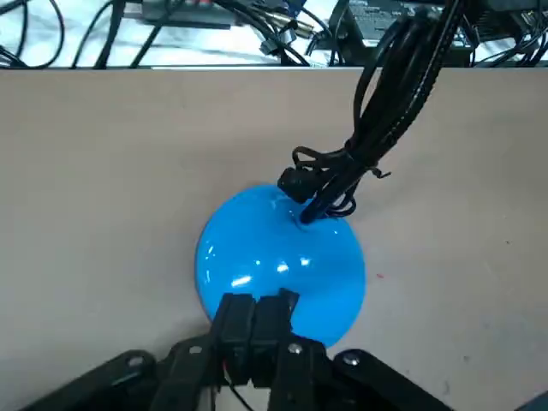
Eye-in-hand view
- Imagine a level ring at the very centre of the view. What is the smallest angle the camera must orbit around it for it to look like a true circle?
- 29 degrees
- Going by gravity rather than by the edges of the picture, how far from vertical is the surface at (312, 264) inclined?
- 87 degrees
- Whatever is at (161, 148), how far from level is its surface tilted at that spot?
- 0 degrees
